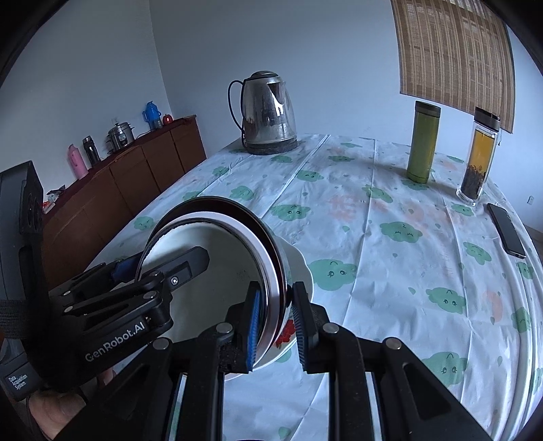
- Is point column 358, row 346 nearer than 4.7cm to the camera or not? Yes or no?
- no
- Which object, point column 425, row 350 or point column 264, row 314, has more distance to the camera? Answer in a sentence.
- Between point column 264, row 314 and point column 425, row 350, the one that lies farther from the camera is point column 425, row 350.
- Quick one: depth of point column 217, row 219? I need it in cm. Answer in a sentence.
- The distance from the camera to point column 217, row 219 is 13.1cm.
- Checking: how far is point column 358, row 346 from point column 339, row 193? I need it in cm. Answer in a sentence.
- Measured point to point, point column 358, row 346 and point column 339, row 193 are 34.7cm apart.
